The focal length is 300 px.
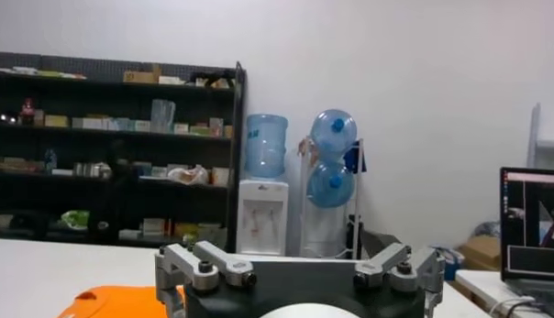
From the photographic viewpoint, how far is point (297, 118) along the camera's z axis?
2.20 meters

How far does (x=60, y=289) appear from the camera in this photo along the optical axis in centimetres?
53.6

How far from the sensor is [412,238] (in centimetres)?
219.5

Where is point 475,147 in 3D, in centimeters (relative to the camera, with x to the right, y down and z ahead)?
(148.1, -8.9, 220.8)

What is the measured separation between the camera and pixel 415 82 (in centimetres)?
220.9

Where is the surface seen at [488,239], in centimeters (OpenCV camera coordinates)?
(145.3, 55.5, 202.4)

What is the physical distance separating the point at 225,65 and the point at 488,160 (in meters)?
2.08

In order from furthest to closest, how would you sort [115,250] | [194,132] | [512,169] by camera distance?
[194,132], [115,250], [512,169]

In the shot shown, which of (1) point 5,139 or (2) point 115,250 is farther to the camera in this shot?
(1) point 5,139

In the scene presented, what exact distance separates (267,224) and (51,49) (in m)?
2.02

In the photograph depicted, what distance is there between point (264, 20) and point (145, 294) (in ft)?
6.93

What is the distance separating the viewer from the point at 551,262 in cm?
62.1

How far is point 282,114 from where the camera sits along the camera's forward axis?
7.225 feet

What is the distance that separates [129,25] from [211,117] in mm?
914

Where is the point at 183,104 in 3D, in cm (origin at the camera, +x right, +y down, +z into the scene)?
(-67.1, -39.5, 217.3)

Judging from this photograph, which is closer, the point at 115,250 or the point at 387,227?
the point at 115,250

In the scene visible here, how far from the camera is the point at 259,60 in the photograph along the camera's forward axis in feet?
7.23

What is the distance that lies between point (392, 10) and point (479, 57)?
0.74 meters

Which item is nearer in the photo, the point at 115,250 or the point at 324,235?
the point at 115,250

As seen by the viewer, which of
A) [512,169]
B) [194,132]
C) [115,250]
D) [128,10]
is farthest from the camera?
[128,10]

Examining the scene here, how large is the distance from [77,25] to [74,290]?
2.33m

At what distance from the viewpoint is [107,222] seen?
1491 millimetres

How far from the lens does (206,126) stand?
2.15 metres
